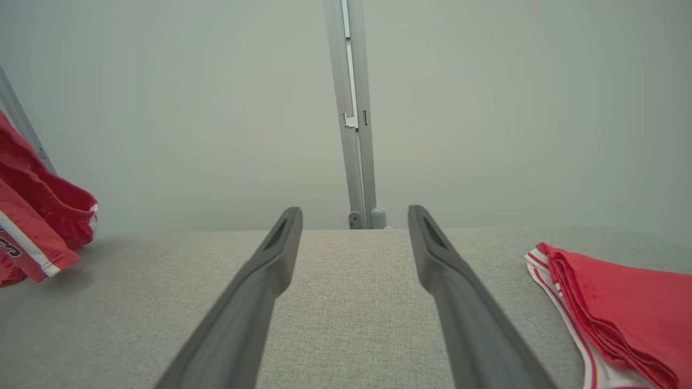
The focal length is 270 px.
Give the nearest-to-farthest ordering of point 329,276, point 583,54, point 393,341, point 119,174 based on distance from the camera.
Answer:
point 393,341, point 329,276, point 583,54, point 119,174

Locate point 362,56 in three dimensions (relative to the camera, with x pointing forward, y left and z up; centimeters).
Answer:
(50.1, -3.4, 25.9)

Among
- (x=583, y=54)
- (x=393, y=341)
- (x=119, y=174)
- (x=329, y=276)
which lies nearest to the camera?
(x=393, y=341)

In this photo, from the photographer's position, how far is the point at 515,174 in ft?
1.774

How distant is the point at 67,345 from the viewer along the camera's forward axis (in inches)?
10.16

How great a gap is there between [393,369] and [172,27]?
69.5 centimetres

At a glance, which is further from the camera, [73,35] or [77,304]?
[73,35]

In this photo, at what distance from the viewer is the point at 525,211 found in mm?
567

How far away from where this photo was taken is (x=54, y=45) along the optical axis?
1.903 ft

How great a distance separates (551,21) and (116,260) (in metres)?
0.785

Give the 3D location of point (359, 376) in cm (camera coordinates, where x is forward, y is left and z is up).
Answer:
(20.3, -1.2, -14.0)

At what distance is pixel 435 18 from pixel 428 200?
35.7cm

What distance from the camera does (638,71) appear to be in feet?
1.397

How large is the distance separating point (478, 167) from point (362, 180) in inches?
9.84

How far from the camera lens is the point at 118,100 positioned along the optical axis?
628mm

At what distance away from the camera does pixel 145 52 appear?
1.844 feet

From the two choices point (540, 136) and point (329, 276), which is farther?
point (540, 136)

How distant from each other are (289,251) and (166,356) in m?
0.241

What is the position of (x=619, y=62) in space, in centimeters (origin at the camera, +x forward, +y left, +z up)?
(42.6, -46.7, 22.4)

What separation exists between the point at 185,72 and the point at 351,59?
363 millimetres

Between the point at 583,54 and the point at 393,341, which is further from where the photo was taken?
the point at 583,54

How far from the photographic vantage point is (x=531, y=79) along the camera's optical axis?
0.463m

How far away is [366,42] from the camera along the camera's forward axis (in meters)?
0.488
